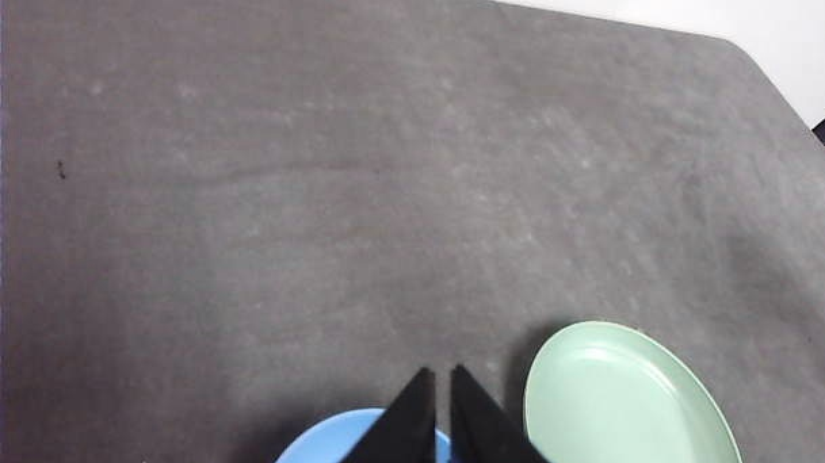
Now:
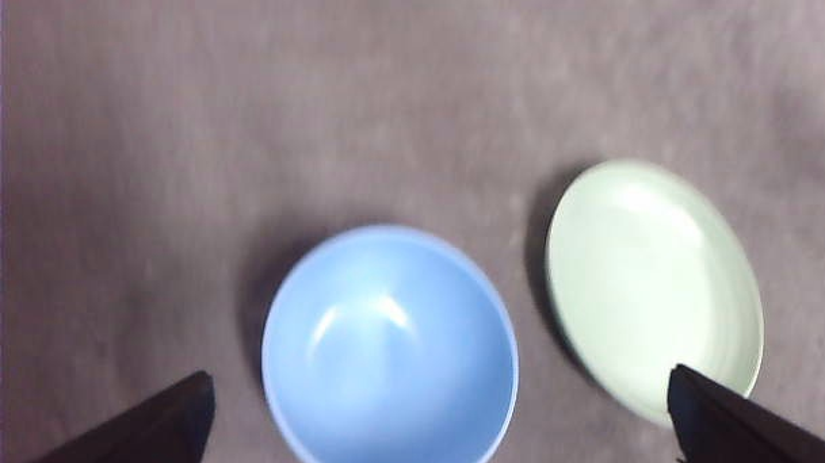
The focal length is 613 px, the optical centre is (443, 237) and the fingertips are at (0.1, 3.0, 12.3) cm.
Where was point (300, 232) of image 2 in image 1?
[287, 413]
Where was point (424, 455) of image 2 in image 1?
out of view
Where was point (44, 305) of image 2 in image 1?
out of view
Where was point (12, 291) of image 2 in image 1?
out of view
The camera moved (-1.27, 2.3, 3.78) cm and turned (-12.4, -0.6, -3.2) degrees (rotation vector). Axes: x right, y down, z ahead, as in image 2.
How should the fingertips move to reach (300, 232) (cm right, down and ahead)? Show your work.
In image 1: (287, 413)
Lens distortion: small
Corrected for the turn = (287, 413) rotated by (12.4, 0.6, 3.2) degrees = (294, 267)
Disparity in y = 267 − 232 = 35 px
Pixels from centre = 267 − 237 = 30 px
Depth = (focal length × move down − pixels from centre × move ahead) / disparity = (613 × 2.3 − 30 × 3.78) / 35 = (1409.9 − 113.4) / 35 = 1296.5 / 35 = 37.0 cm
Right of the camera = (x − centre x) × depth / focal length = (300 − 443) × 37.0 / 613 = -8.6 cm
Down from the camera = (y − centre y) × depth / focal length = (232 − 237) × 37.0 / 613 = -0.3 cm
From the fingertips = (right, down, depth) − fingertips = (-8.6, -0.3, 37.0) − (0.1, 3.0, 12.3) = (-8.7, -3.3, 24.7) cm
Would the fingertips close on that exact spot? no
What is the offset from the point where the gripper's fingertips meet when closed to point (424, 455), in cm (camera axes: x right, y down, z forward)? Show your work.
In image 1: out of view, so can't triangulate
Depth ≈ 32.4 cm
Right of the camera = (x − centre x) × depth / focal length = (424 − 443) × 32.4 / 613 = -1.0 cm
Down from the camera = (y − centre y) × depth / focal length = (455 − 237) × 32.4 / 613 = 11.5 cm
From the fingertips = (right, down, depth) − fingertips = (-1.0, 11.5, 32.4) − (0.1, 3.0, 12.3) = (-1.1, 8.5, 20.1) cm
Would the fingertips close on that exact spot? no
